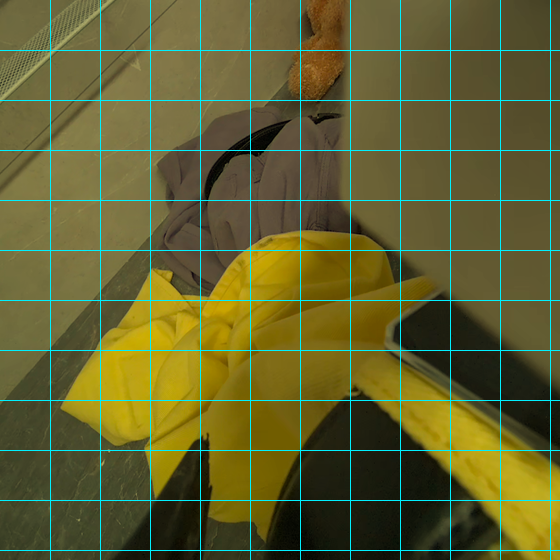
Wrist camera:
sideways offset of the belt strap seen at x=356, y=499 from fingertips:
15 millimeters right
